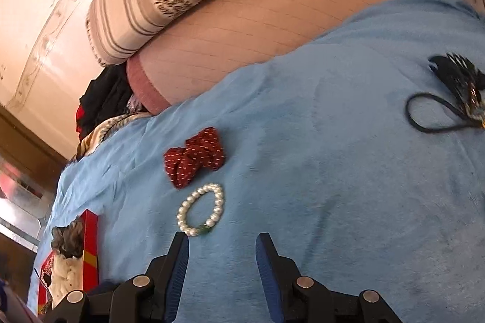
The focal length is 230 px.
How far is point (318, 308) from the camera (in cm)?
6.1
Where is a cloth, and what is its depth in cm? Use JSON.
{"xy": [334, 202], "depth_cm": 17.8}
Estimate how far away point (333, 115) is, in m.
0.227
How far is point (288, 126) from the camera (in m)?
0.258
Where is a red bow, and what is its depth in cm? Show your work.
Position in the image: (196, 155)
Endpoints: (166, 173), (220, 143)
Span in pixels = sqrt((220 - 166)^2 + (173 - 143)^2) = 62 px
Physical span: about 8.6 cm
Distance from the camera = focal length * physical span / span in pixels = 230 * 8.6 / 62 = 31.9 cm
